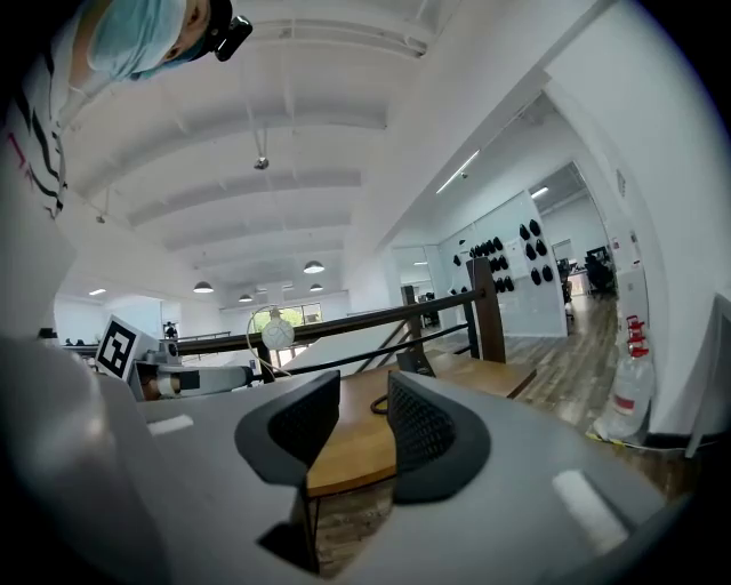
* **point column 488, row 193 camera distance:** 2.64 meters
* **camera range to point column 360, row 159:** 2.94 meters
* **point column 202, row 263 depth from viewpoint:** 4.28 meters
